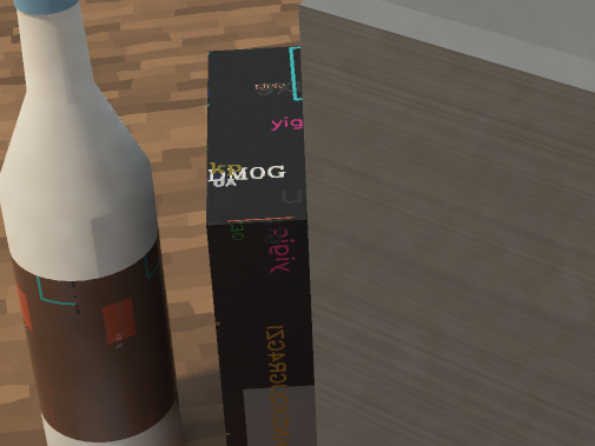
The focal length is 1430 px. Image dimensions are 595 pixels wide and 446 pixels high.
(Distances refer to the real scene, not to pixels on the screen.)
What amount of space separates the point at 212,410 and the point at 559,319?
0.438 meters

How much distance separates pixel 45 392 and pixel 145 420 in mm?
55

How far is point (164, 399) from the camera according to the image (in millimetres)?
774

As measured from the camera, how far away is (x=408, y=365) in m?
0.479

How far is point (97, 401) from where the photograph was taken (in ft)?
2.452

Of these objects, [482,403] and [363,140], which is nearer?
[363,140]

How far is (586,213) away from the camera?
40.1cm

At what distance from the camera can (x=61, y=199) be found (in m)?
0.676

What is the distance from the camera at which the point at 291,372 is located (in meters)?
0.681

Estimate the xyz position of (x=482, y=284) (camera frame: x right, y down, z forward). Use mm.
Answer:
(57, 19, 439)

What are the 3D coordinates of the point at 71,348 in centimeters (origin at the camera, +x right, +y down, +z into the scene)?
(-11.5, 6.4, 72.7)

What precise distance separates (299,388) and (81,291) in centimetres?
11.8

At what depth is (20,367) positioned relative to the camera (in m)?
0.876

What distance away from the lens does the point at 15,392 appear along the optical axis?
33.77 inches

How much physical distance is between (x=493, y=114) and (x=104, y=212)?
1.039ft

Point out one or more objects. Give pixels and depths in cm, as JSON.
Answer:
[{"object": "bottle", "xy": [86, 252], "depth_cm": 69.1}, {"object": "box", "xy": [262, 265], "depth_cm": 64.2}]
